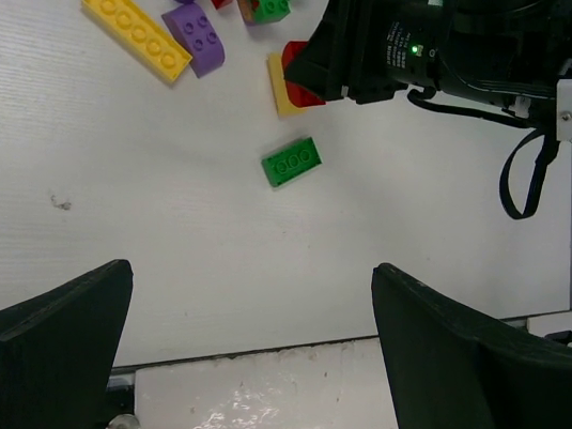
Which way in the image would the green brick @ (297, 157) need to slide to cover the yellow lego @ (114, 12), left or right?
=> left
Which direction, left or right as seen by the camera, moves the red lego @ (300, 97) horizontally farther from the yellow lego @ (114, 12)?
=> right
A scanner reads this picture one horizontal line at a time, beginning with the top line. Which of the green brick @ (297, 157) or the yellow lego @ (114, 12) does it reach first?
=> the yellow lego
